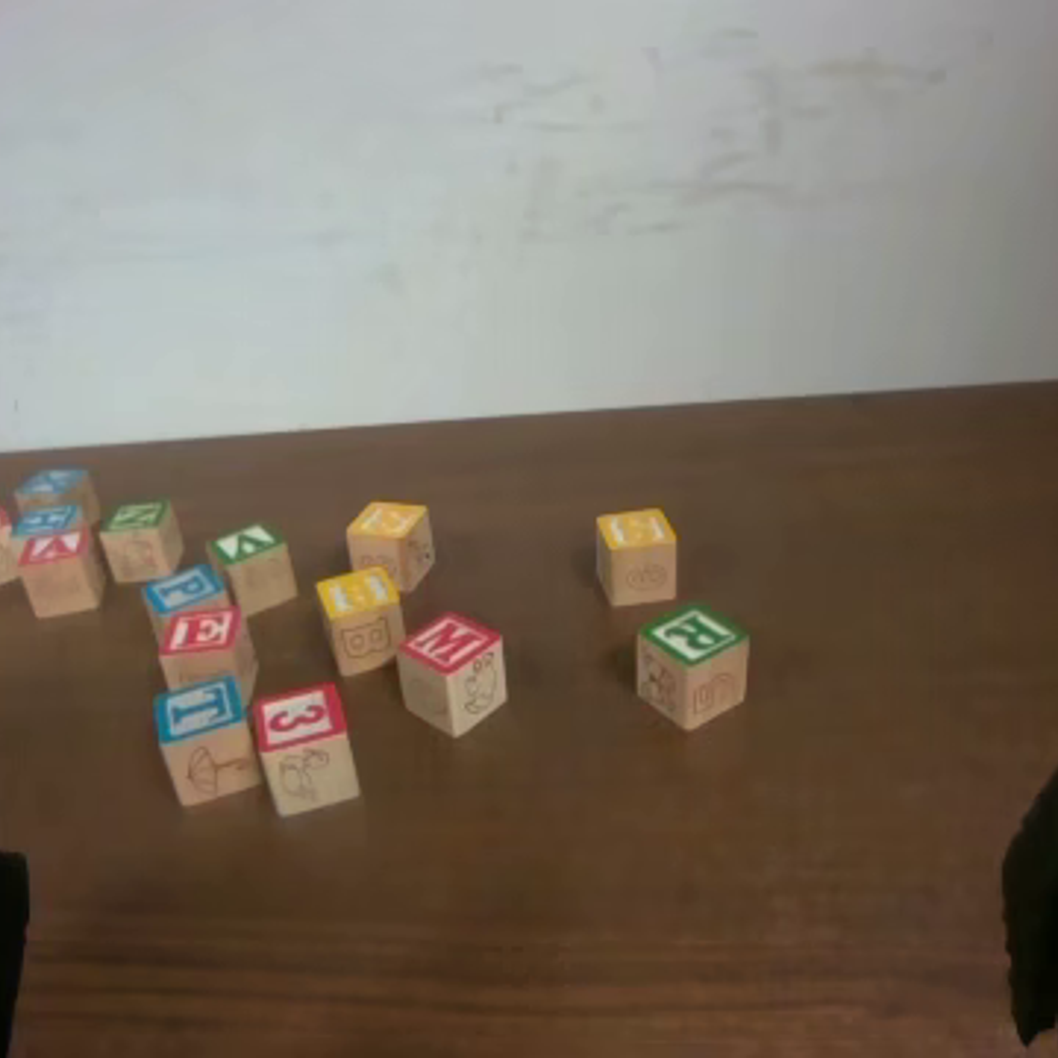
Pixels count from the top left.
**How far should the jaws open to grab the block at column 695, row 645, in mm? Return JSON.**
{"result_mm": 39}

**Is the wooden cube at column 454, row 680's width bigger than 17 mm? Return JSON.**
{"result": true}

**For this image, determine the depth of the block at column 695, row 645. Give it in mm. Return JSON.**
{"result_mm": 350}

